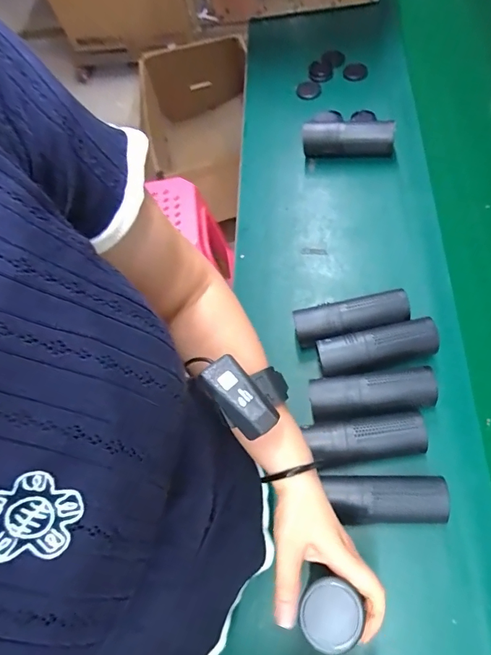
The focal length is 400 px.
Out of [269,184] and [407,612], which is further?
[269,184]

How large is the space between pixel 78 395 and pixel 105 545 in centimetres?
6.9

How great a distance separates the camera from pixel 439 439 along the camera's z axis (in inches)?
19.08

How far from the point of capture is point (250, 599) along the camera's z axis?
0.440 metres

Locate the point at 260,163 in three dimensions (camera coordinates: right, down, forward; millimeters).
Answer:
(47, -310, 823)

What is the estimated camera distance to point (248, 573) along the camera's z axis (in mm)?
372

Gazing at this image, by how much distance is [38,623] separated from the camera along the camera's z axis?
0.163 meters

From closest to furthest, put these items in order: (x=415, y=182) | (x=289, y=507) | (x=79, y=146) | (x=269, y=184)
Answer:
(x=79, y=146), (x=289, y=507), (x=415, y=182), (x=269, y=184)

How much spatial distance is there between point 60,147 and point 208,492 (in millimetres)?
235

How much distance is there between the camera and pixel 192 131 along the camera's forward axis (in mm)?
1886

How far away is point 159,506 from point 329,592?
6.89 inches

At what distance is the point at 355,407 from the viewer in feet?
1.599

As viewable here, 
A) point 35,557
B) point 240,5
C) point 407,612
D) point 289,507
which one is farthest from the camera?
point 240,5

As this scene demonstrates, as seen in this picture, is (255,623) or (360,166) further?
(360,166)

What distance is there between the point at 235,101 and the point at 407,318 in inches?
60.80

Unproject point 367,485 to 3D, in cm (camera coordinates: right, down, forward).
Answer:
(14.6, 18.6, 42.3)

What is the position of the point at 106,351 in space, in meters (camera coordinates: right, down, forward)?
(-0.059, 0.014, 0.195)

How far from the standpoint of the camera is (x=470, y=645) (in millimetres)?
359

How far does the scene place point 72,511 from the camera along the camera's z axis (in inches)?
7.02

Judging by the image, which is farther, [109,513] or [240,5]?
[240,5]

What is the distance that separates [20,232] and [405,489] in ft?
1.385

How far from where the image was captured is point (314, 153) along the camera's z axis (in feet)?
2.563

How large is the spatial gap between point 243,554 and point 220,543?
2.13 inches
